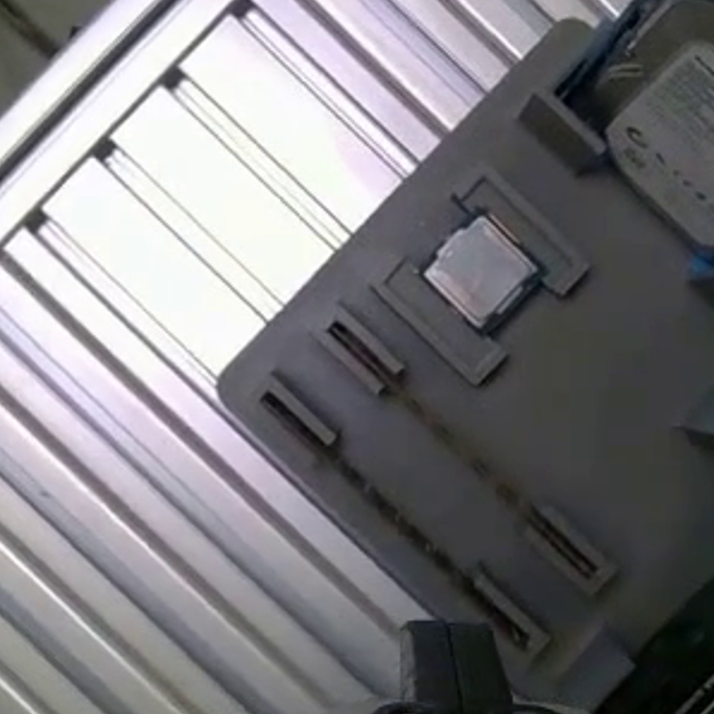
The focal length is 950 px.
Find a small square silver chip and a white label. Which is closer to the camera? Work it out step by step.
Small square silver chip: pixel (482, 271), depth ≈ 35.8 cm
White label: pixel (705, 147), depth ≈ 29.4 cm
Compare the depths: 29.4 < 35.8
Closer to the camera: white label
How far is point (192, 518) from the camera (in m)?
0.376
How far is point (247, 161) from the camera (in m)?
0.376
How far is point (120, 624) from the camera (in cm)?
37.5
